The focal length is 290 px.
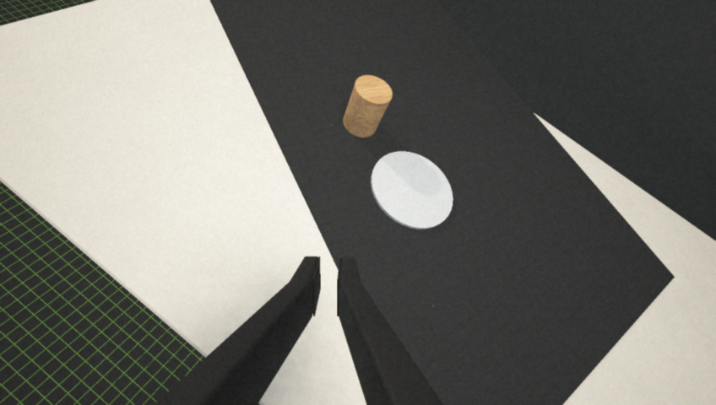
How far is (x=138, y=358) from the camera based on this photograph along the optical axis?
87.0 centimetres

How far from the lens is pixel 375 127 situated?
0.356 metres

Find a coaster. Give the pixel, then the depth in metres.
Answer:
(411, 190), 0.339 metres

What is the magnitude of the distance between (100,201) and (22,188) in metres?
0.055

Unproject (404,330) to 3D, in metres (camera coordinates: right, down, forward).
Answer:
(0.043, 0.118, 0.265)

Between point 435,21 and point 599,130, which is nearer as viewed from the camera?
point 435,21

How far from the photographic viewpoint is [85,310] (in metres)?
0.887

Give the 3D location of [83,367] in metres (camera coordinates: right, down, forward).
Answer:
(-0.792, 0.476, 0.827)

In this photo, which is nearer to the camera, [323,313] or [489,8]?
[323,313]

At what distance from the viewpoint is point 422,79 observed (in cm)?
45.4

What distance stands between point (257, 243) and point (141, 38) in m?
0.291

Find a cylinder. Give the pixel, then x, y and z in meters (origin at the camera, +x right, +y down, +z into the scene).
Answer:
[366,105], at (0.010, -0.107, 0.317)

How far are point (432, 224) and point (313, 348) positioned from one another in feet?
0.582

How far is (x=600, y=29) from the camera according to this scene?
1.753 feet

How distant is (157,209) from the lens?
255mm

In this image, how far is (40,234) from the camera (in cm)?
94.3

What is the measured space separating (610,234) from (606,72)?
368mm

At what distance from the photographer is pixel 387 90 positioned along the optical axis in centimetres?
32.8

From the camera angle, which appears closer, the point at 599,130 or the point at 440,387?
the point at 440,387
